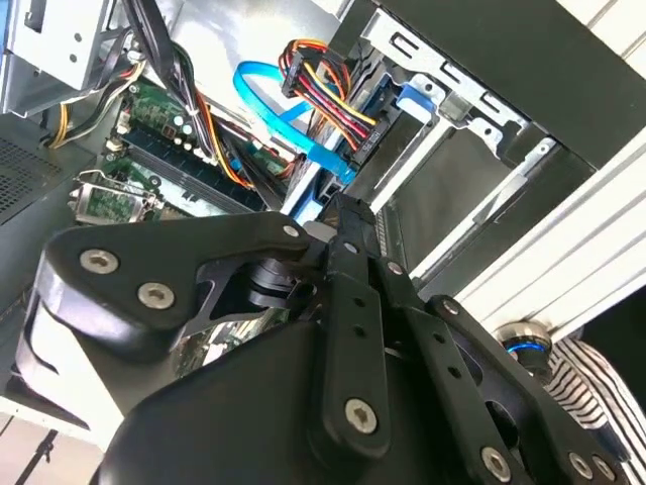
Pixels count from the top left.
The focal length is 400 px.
- distance camera to the striped sleeve at 596,375: 22.0 inches
- distance camera to the spot at 259,402: 2.7 inches
- distance camera to the spot at 173,285: 3.1 inches
- distance camera to the spot at 607,202: 14.7 inches
- distance camera to the spot at 213,99: 13.7 inches
- distance camera to the spot at 318,235: 5.3 inches
- camera depth of the spot at 278,204: 12.1 inches
- distance camera to the spot at 605,288: 17.0 inches
